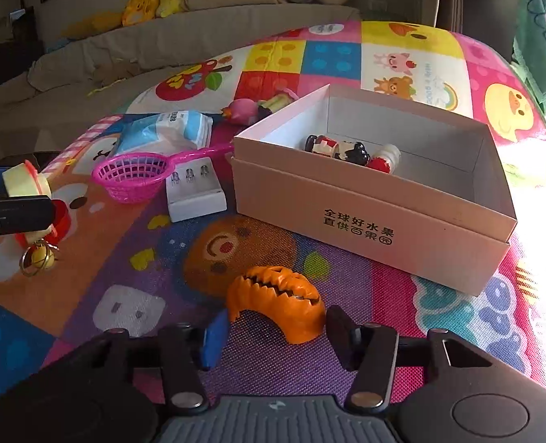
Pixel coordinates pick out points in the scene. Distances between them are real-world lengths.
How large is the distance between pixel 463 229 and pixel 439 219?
17mm

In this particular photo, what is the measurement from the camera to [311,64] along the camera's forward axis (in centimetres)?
46.6

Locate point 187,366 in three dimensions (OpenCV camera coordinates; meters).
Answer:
(-0.021, 0.036, 0.067)

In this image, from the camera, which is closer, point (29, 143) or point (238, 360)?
point (238, 360)

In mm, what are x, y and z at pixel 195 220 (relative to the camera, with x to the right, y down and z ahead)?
(-65, -1, 247)

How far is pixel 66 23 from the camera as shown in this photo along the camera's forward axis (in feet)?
4.907

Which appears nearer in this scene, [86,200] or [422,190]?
[422,190]

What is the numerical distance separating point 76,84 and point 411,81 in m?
1.772

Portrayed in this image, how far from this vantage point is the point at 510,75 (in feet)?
1.326

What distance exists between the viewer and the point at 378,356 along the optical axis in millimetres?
72

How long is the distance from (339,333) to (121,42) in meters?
1.783

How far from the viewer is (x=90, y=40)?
1.335m

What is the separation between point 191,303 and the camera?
7.23 inches

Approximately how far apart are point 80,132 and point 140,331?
3.344ft

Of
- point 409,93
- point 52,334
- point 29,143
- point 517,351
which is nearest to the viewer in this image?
point 517,351

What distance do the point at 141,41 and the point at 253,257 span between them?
156.2 centimetres

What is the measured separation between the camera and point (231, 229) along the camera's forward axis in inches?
9.38

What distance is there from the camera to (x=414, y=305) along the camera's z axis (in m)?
0.176

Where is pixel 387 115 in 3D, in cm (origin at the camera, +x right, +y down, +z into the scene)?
(13.1, -12.5, 32.0)

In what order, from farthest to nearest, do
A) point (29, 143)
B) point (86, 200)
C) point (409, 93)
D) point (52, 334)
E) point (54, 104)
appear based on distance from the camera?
1. point (54, 104)
2. point (29, 143)
3. point (409, 93)
4. point (86, 200)
5. point (52, 334)

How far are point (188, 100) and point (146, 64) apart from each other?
115.3 centimetres

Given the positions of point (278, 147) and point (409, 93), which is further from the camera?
point (409, 93)

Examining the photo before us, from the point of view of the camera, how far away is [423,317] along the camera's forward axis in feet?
0.551
